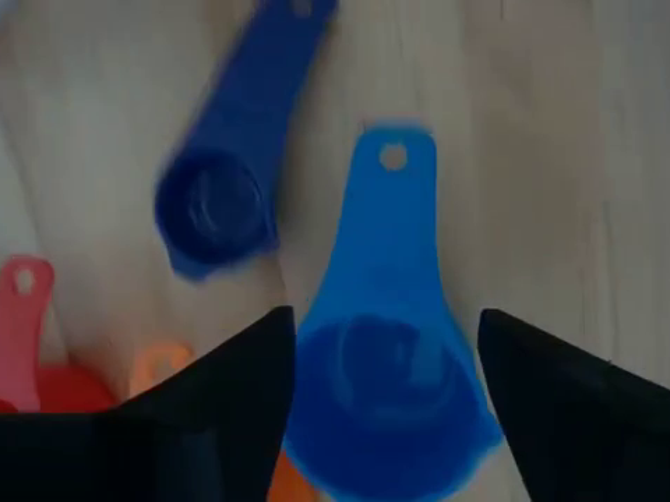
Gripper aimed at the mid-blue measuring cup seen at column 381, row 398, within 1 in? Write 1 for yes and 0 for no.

0

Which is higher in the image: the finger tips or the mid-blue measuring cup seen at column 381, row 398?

the finger tips

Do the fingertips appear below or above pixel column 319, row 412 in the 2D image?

above

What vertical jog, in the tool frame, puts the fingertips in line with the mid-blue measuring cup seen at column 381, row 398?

6.3 cm down

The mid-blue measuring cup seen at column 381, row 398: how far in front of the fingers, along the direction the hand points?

around 5.7 cm

